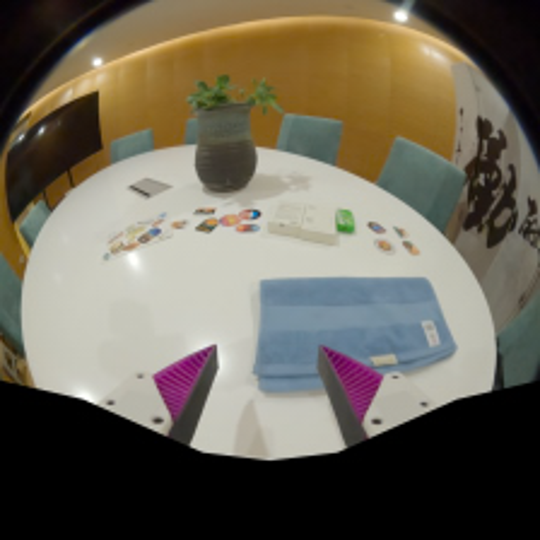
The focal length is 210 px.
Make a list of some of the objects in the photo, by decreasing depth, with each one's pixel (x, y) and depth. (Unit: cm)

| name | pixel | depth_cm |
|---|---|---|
| teal chair | [191, 131] | 152.6 |
| teal chair | [136, 143] | 142.4 |
| teal chair | [309, 136] | 125.5 |
| teal chair | [423, 179] | 79.0 |
| gray notebook | [148, 186] | 72.4 |
| gray ceramic vase | [225, 153] | 52.0 |
| round colorful sticker | [230, 220] | 51.0 |
| green packet | [343, 218] | 48.8 |
| white box | [285, 220] | 45.8 |
| white box | [319, 222] | 45.7 |
| round colorful sticker | [384, 244] | 45.4 |
| green plant | [206, 97] | 39.5 |
| blue towel | [386, 324] | 28.0 |

